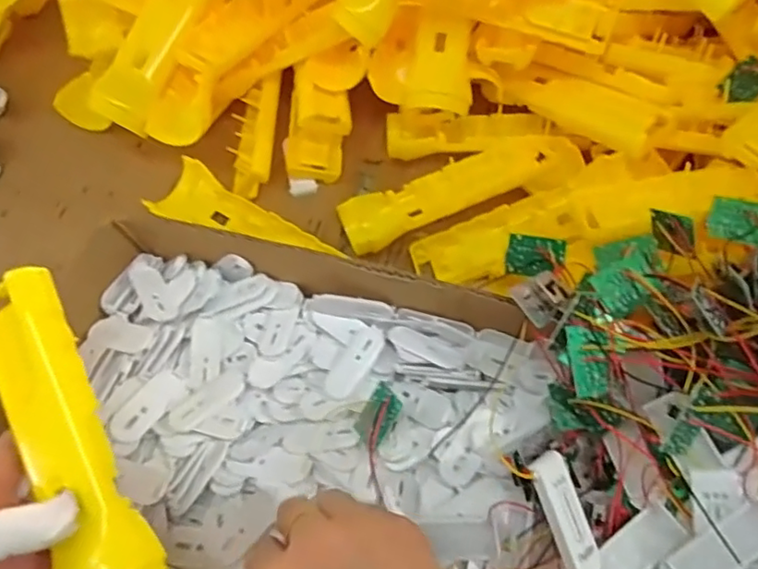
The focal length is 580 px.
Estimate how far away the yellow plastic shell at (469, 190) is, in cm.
45.4
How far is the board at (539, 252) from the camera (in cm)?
36.0
